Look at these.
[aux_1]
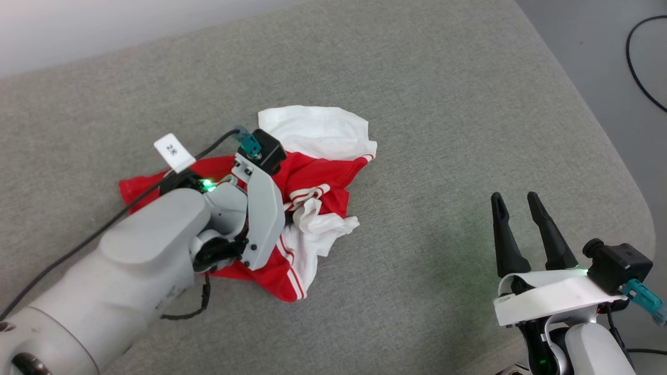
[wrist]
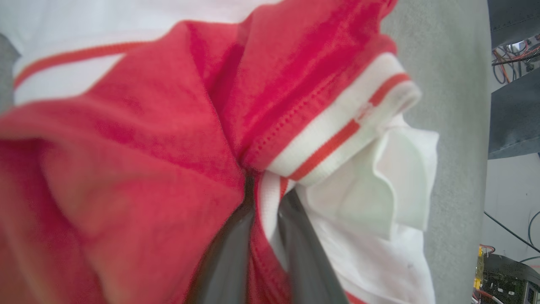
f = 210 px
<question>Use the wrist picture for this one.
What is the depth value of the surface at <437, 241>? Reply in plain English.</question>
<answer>From the lens, the surface at <437, 241> is about 12.6 cm away.</answer>
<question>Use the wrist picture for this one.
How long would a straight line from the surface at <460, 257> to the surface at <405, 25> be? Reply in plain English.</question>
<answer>The straight-line distance between the surface at <460, 257> and the surface at <405, 25> is 16.7 cm.</answer>
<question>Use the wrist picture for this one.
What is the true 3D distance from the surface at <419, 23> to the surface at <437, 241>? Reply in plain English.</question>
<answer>Measured point to point, the surface at <419, 23> and the surface at <437, 241> are 15.4 cm apart.</answer>
